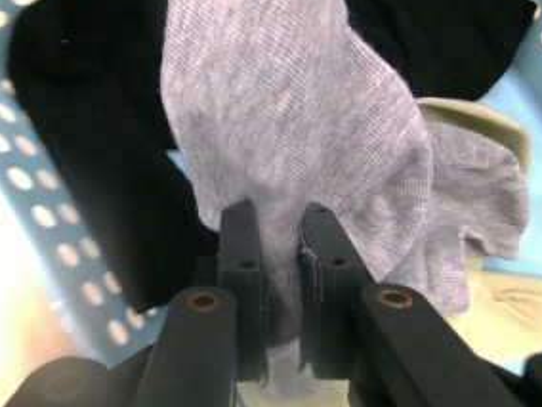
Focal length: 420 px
Query: How far are the black cloth at x=98, y=144 and the spot at x=518, y=144 from each other?
Result: 0.171 metres
Query: Need the closer of the spot at x=294, y=176 and the black cloth at x=98, y=144 to the camera.
Result: The spot at x=294, y=176
Query: What's the difference between how far the spot at x=518, y=144 is and how far the spot at x=90, y=331 is from the camera?
Result: 0.053 metres
Query: Tell me whether the spot at x=205, y=293 is closer to the camera than the spot at x=430, y=113. Return a boolean.
Result: True
Query: For this image, determine the depth of the spot at x=136, y=132.
Result: 0.184 metres
